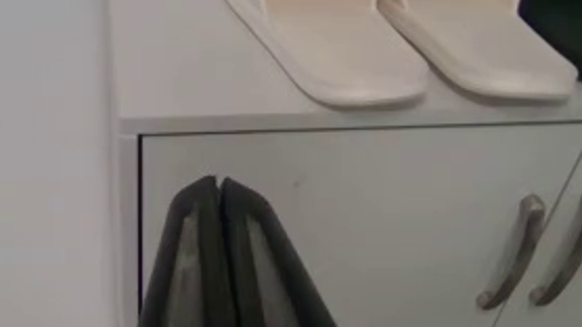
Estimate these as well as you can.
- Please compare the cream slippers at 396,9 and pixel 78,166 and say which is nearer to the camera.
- The closer one is the cream slippers at 396,9.
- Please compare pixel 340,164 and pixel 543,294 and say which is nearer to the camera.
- The closer one is pixel 340,164.
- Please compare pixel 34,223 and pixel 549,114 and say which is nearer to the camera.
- The closer one is pixel 549,114.
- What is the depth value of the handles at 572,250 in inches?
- The handles at 572,250 sits about 15.1in away.
